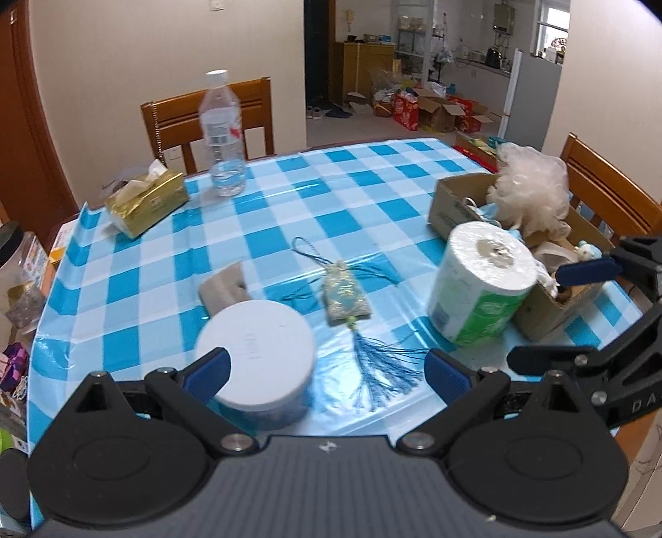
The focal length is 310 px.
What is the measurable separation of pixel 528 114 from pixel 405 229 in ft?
6.726

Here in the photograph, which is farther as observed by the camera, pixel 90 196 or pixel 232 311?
pixel 90 196

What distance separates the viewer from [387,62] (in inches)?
123.00

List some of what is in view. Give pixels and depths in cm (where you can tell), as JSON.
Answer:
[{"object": "gold tissue pack", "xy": [145, 203], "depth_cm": 42.3}, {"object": "toilet paper roll", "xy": [482, 282], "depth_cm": 24.5}, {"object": "pale loofah", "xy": [530, 190], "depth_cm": 36.4}, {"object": "water bottle", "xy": [221, 133]}, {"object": "cardboard box", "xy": [451, 203], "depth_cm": 38.5}, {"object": "tasselled sachet", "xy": [346, 298], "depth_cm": 33.1}]

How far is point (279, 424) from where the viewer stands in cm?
24.2

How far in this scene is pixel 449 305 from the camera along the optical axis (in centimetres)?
29.0

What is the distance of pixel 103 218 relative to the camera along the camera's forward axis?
0.475 meters

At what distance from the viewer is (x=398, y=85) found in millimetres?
3174

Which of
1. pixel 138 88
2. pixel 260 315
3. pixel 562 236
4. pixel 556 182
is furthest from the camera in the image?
pixel 138 88

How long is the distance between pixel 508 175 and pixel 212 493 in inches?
19.64

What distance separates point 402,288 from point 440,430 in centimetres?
31.2

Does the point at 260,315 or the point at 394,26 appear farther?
the point at 394,26

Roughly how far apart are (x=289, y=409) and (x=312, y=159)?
0.519m

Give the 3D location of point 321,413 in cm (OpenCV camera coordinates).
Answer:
(-0.6, 12.3, 26.1)

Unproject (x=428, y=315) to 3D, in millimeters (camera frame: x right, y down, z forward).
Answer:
(114, 43, 336)

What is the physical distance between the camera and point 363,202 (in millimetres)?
495

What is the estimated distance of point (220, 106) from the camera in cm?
39.5

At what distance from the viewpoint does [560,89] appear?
1141 mm
